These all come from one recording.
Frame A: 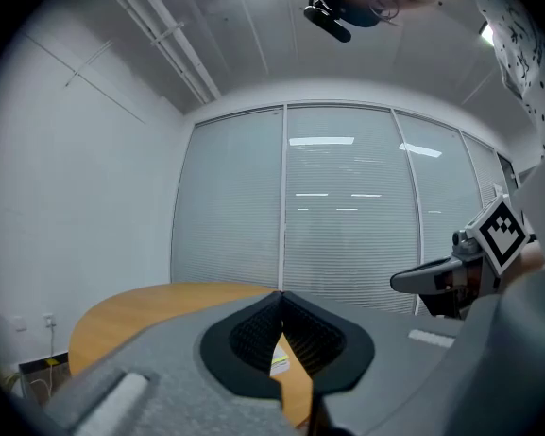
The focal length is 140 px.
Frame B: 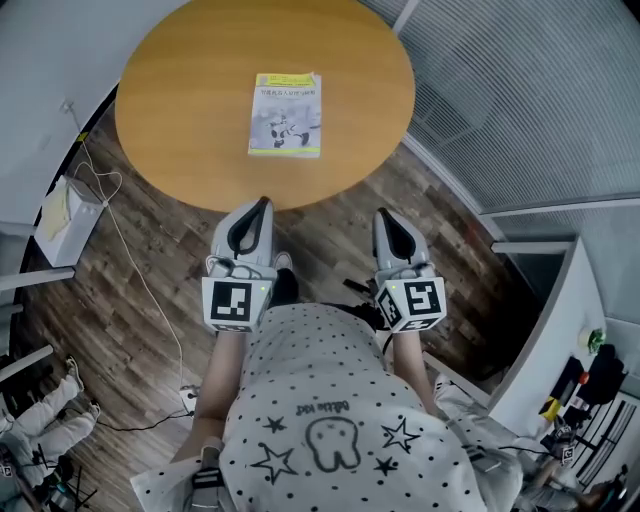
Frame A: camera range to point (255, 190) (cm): 116.5
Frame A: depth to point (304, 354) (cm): 7.3
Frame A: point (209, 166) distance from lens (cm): 132.4
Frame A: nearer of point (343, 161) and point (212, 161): point (343, 161)
